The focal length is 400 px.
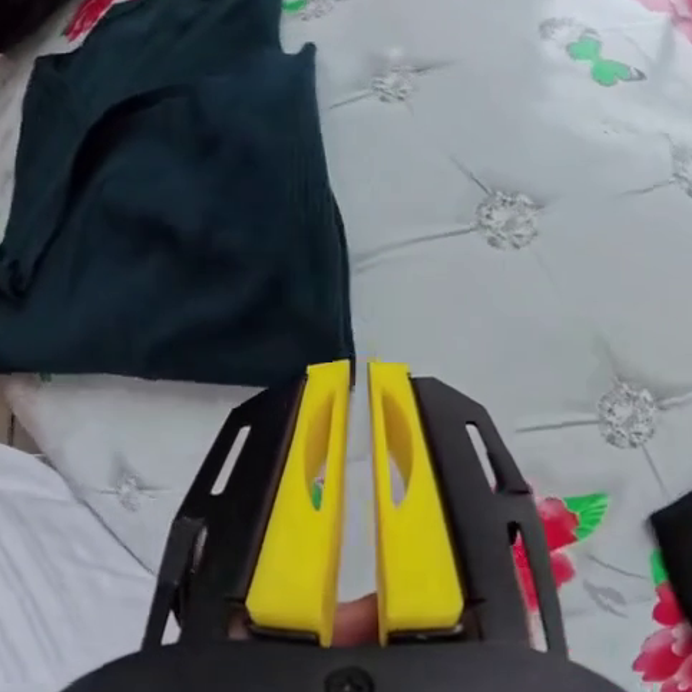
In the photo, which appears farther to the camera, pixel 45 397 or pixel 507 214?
pixel 45 397

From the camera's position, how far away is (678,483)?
21.5cm

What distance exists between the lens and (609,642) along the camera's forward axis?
8.52 inches

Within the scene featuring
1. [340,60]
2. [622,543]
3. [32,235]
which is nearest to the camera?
[622,543]

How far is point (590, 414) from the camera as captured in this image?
242mm

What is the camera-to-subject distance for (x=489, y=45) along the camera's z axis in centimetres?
28.0

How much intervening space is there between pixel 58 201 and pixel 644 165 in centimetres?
63.6

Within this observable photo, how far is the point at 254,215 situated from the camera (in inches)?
12.96

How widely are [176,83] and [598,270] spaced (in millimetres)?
445

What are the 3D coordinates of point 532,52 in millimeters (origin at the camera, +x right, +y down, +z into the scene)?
(156, -246, 267)

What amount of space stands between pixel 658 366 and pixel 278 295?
28.7 centimetres

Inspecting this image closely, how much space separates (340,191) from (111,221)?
0.267m

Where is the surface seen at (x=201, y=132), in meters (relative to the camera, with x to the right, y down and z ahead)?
(-0.141, -0.214, 0.355)

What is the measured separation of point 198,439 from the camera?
0.358 m

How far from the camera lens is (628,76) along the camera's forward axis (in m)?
0.239

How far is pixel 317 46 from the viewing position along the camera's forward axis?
1.105 feet

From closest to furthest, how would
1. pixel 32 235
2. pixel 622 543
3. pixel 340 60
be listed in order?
pixel 622 543 < pixel 340 60 < pixel 32 235

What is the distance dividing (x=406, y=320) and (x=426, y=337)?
0.019 m

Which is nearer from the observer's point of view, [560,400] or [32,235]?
[560,400]

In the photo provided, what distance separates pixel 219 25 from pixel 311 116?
8.77 inches

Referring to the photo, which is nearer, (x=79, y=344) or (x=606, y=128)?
(x=606, y=128)

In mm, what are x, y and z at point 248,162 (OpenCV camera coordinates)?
(-85, -164, 334)

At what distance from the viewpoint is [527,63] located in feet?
0.880
